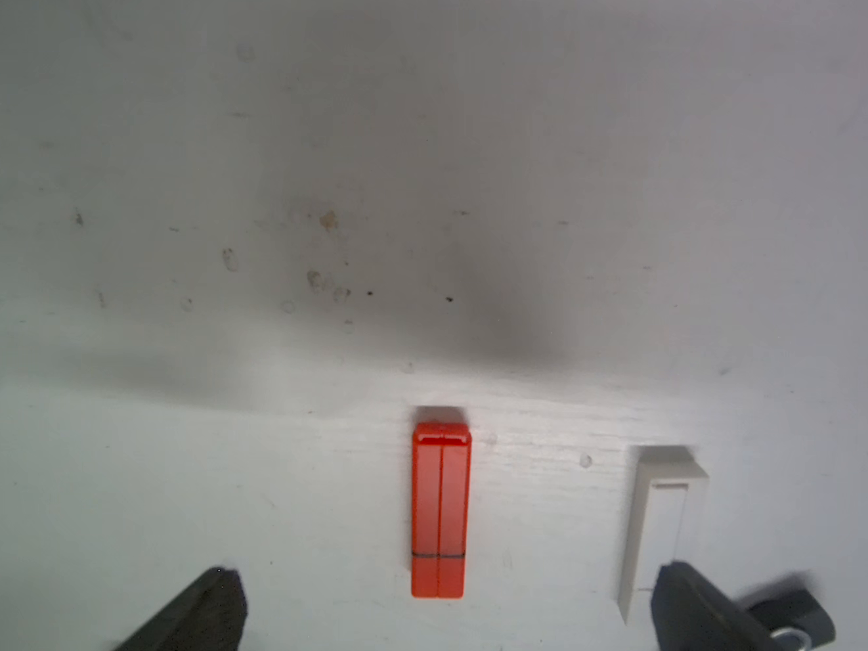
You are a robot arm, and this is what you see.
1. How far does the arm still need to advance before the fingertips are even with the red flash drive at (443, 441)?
36mm.
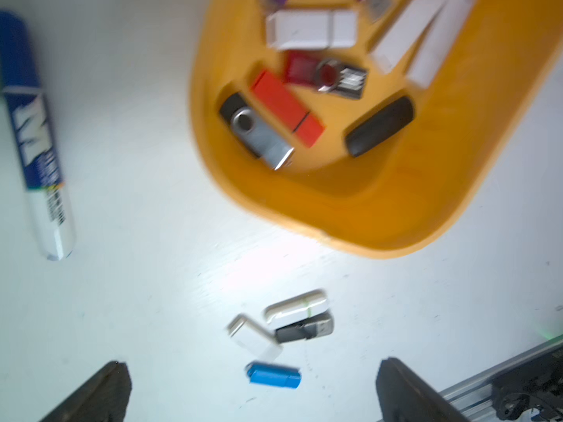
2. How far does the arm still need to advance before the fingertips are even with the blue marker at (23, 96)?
92mm.
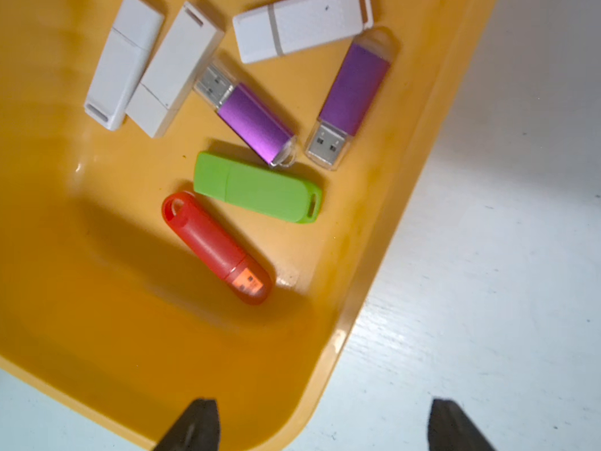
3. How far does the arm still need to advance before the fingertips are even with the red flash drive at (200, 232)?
92mm.
